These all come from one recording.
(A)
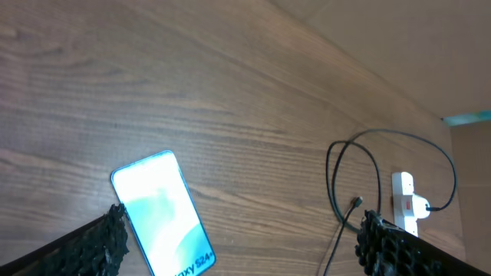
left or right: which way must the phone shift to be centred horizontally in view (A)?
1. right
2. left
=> 1.
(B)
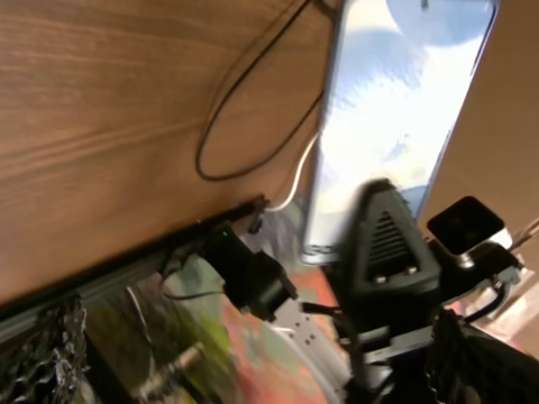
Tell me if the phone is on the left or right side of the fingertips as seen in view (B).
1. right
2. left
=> 1.
